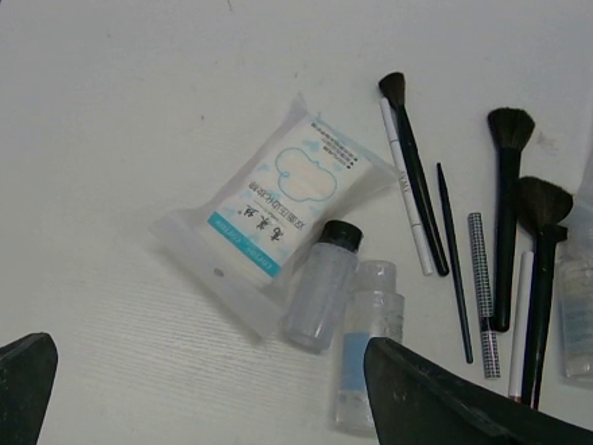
<question>If a robot asked for the item further left, in the camera's view, chose wrongly, which did it take, the white packet at column 241, row 243 or the black cap at column 337, row 233?</question>
<answer>The black cap.</answer>
<question>In standard image pixel coordinates, would the check x(the white packet at column 241, row 243) < x(the black cap at column 337, row 233) pass?</question>
<answer>Yes.</answer>
